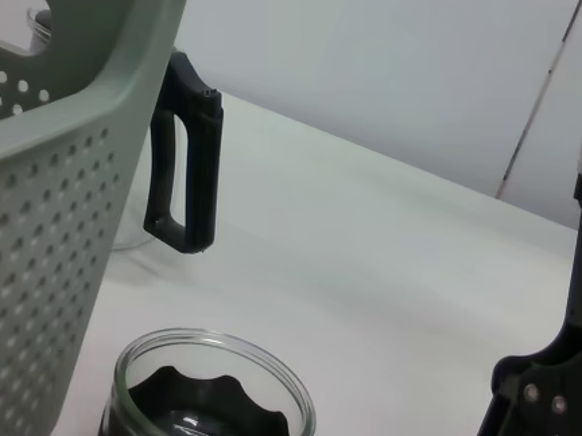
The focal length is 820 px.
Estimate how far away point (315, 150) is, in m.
0.793
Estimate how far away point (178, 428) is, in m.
0.322
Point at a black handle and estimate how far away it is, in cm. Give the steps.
Location: (187, 100)
Edges: (177, 250), (191, 65)
Apparent size = √((191 - 177)² + (250 - 65)²) = 186 px
True size ≈ 10.4 cm
Depth = focal length · true size / apparent size = 820 · 10.4 / 186 = 45.8 cm
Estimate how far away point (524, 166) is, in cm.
83.2
